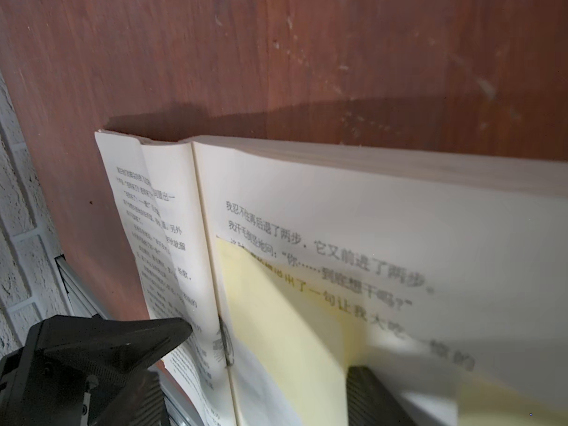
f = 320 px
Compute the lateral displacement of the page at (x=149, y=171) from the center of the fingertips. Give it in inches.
left 2.2 inches
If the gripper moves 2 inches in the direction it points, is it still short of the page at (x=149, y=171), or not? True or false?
true
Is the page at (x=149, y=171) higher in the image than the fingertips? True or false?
true
